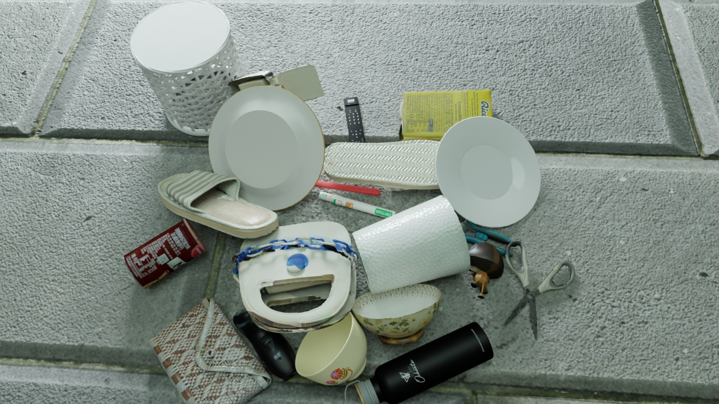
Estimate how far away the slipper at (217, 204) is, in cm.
90.6
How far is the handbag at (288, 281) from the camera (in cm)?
81.5
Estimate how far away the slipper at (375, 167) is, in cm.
96.8
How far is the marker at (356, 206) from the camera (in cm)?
95.0
